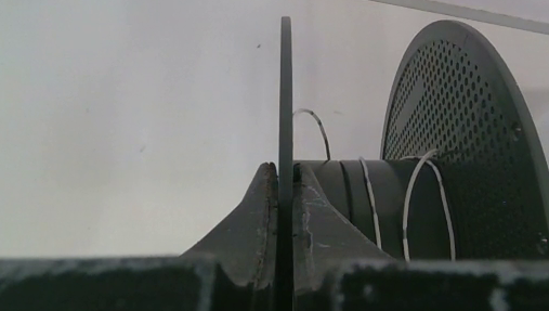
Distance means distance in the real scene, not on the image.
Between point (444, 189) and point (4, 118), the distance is 456 mm.
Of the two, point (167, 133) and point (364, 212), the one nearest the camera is point (364, 212).
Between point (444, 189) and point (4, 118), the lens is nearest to point (444, 189).
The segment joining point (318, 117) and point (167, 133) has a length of 171 mm.
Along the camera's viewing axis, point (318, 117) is 539 mm out.
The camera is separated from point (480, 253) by 148 mm.
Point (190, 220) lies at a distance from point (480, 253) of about 361 mm.
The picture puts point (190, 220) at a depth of 474 mm.
